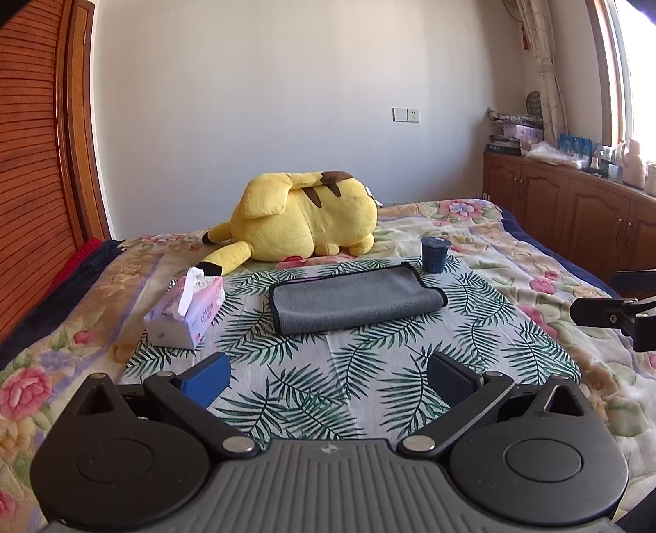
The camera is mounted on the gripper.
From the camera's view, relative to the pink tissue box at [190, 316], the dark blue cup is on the right.
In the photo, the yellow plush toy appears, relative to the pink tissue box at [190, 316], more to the right.
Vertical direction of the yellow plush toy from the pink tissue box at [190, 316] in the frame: up
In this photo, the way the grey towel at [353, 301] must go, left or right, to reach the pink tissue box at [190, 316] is left.
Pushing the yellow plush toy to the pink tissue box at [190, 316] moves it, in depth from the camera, closer
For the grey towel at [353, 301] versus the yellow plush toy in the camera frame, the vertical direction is down.
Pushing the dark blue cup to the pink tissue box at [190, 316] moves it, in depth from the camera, closer
